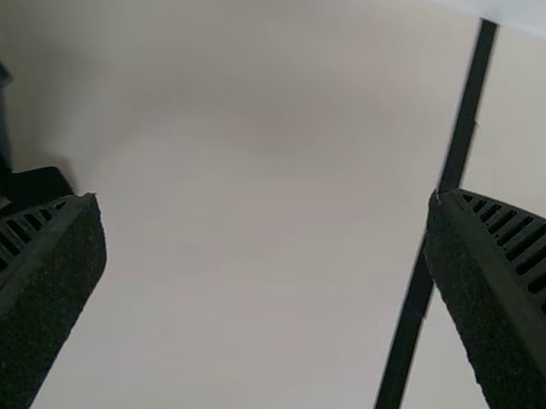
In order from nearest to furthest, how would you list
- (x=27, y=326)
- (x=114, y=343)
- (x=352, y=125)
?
(x=27, y=326) < (x=114, y=343) < (x=352, y=125)

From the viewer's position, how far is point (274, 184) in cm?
38.9

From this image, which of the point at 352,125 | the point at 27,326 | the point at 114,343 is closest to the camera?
the point at 27,326

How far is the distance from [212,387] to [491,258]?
0.297 metres

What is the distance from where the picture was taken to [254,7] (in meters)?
0.441

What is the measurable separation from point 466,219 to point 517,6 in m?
0.408

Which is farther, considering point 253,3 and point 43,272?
point 253,3

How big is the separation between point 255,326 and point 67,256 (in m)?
0.271

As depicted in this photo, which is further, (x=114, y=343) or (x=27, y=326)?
(x=114, y=343)

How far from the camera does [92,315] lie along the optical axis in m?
0.359

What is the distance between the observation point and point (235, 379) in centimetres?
34.7

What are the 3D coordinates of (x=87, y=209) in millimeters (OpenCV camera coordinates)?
(-42, 1, 110)

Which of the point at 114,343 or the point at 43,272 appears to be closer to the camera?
the point at 43,272

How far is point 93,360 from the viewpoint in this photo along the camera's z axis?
35.0 cm

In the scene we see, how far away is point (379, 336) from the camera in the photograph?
0.355 m

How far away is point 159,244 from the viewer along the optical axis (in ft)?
1.229

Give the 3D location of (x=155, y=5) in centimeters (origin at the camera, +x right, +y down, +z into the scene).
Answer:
(-11.1, -18.8, 44.1)

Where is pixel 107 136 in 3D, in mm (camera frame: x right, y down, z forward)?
(-138, -57, 401)

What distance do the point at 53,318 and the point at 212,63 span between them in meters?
0.362

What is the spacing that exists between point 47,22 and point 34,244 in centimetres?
41.5

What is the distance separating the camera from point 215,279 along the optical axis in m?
0.367

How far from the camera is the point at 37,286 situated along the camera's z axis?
87 millimetres
